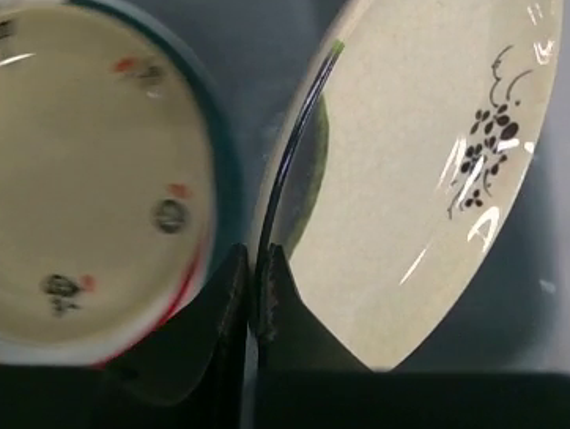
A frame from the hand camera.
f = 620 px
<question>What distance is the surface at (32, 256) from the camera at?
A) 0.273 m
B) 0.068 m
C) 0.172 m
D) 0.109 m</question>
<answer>A</answer>
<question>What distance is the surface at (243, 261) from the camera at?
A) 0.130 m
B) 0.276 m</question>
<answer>A</answer>
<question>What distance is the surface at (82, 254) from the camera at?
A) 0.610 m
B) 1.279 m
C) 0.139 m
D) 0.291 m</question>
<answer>D</answer>
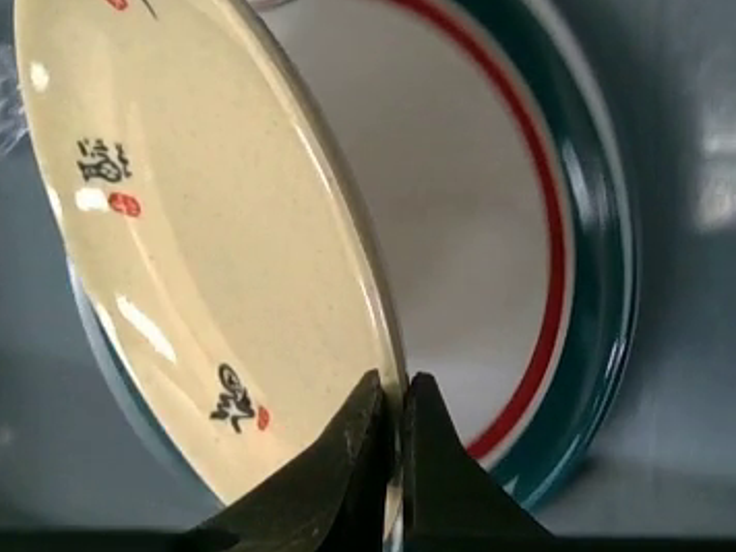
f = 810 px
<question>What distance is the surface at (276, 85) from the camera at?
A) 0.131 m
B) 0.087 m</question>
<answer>A</answer>
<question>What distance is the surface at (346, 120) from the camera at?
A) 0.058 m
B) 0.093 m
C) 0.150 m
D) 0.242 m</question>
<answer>D</answer>
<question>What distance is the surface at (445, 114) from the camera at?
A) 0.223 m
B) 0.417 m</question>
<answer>A</answer>
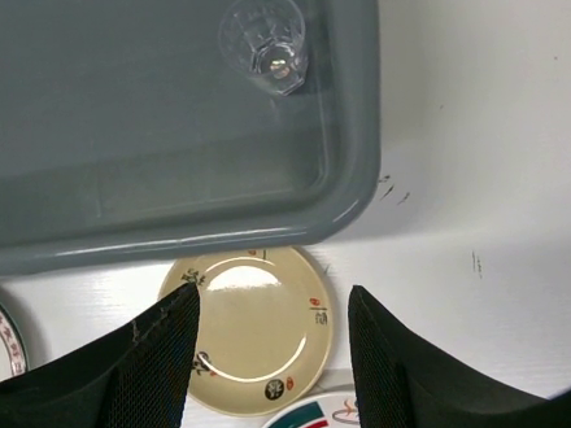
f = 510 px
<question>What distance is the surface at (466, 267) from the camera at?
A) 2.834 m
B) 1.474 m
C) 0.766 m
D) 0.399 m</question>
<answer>D</answer>
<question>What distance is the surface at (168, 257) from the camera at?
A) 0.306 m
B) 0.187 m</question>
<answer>A</answer>
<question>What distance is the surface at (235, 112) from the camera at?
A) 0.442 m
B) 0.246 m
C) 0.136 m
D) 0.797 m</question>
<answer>A</answer>
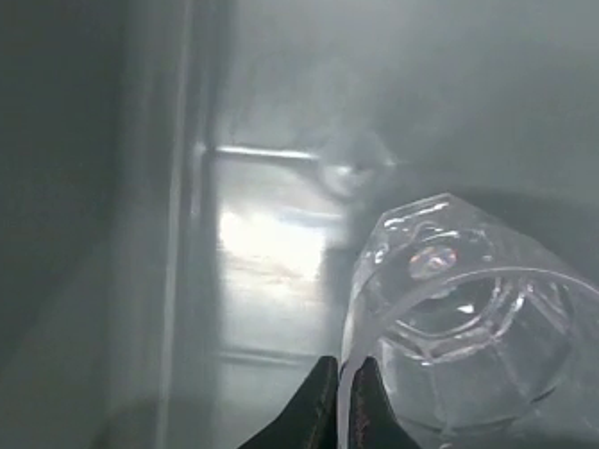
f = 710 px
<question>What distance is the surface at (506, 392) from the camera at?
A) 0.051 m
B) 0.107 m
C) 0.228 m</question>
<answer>C</answer>
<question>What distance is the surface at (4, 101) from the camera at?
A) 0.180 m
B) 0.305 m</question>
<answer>A</answer>
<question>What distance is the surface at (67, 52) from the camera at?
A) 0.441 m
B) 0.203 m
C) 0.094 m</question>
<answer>B</answer>
